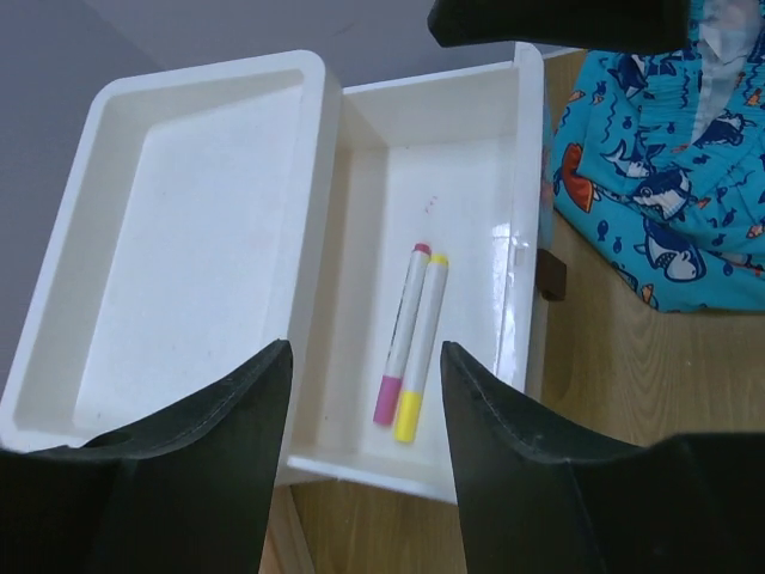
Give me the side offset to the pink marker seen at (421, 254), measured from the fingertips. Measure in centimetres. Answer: Best guess: 3.1 cm to the right.
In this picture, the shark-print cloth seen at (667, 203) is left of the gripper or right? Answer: Right, as far as I can tell.
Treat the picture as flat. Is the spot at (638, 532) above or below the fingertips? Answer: In the picture, the spot at (638, 532) is below the fingertips.
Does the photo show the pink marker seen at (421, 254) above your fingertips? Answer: Yes.
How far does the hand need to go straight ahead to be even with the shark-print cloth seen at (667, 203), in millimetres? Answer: Approximately 221 mm.
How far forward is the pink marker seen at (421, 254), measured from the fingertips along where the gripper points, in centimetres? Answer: About 14.2 cm along the axis.
